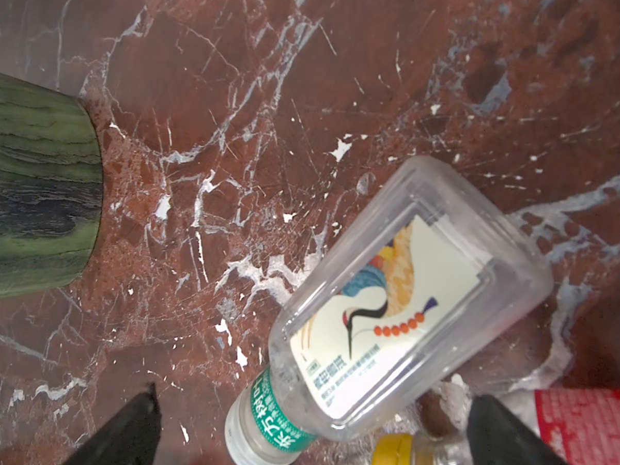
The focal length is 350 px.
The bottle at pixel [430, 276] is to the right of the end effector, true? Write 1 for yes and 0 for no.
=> 1
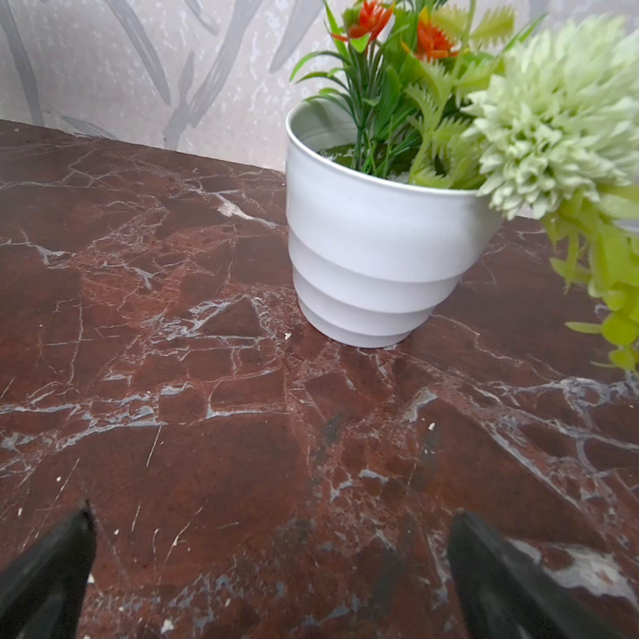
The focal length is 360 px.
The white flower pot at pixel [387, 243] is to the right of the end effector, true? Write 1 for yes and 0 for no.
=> 1
